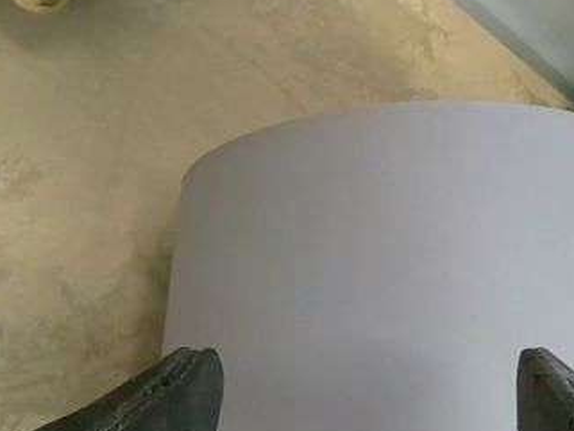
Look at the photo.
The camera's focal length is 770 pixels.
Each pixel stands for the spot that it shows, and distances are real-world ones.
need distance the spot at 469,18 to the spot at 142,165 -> Around 25 centimetres, point to point.
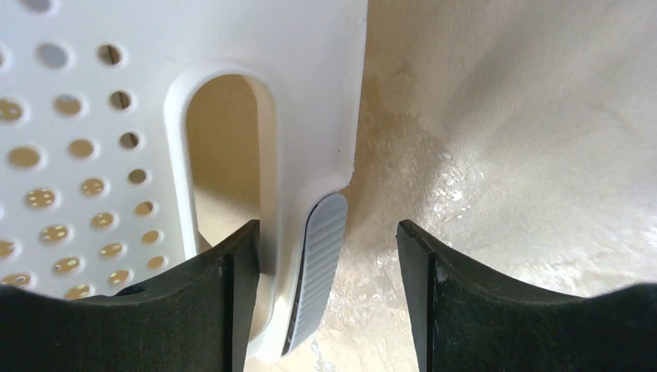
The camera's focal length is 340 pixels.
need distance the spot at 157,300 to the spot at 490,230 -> Around 17 centimetres, point to point.
